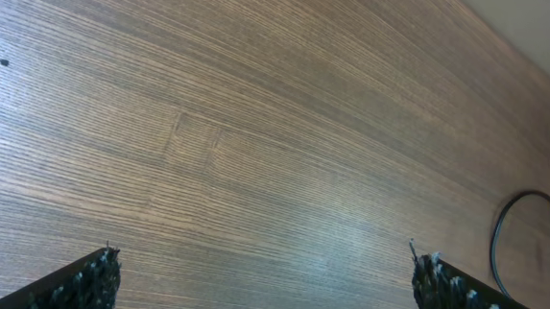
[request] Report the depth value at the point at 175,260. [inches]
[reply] Depth: 10 inches.
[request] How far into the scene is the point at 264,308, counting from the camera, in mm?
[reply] Its depth is about 293 millimetres.
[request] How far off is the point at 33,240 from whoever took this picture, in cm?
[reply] It's 22 centimetres away.
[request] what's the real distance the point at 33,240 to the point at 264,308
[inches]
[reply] I'd say 8 inches.
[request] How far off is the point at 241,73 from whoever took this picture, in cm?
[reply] It's about 28 centimetres away.
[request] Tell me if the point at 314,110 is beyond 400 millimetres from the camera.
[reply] no
